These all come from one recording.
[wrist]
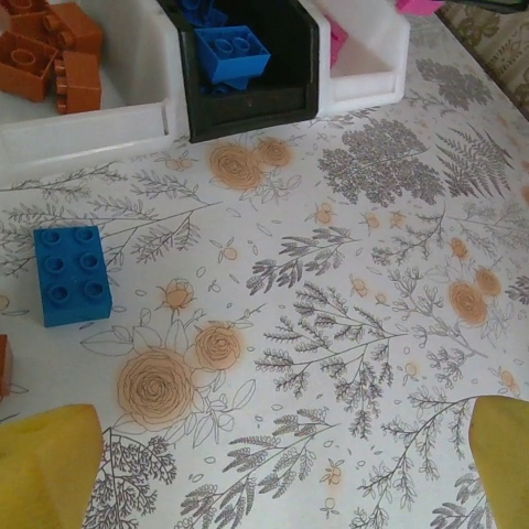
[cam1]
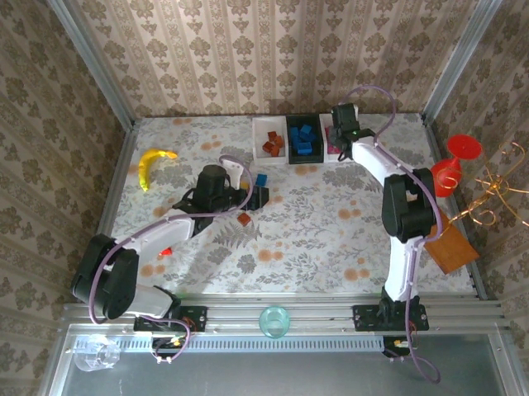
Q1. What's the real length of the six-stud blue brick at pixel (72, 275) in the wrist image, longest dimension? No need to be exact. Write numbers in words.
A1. Five centimetres.

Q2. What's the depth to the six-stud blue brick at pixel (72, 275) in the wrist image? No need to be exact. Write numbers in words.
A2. Twenty-two centimetres.

